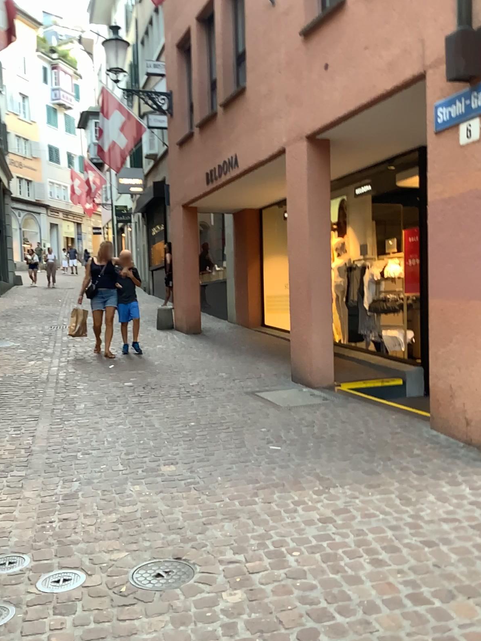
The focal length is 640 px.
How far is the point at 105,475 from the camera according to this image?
407 centimetres

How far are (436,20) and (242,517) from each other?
365 centimetres

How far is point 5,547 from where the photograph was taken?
3.07 m

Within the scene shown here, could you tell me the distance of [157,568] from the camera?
2801mm

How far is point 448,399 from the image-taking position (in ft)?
15.2

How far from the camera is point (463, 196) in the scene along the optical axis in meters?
4.46

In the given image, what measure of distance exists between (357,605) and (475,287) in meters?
2.68

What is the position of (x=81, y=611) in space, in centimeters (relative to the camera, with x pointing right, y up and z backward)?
(-62, -114, -248)

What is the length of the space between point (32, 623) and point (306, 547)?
122cm

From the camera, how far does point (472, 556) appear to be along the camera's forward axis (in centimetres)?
280

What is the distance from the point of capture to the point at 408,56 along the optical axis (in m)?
4.99

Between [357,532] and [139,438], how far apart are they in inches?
86.6

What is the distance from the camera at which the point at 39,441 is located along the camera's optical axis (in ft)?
15.7

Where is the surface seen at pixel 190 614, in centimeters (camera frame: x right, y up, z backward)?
(-19, -112, -243)

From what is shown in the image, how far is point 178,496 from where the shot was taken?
12.1 feet

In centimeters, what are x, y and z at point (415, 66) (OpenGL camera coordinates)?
(133, 193, -492)
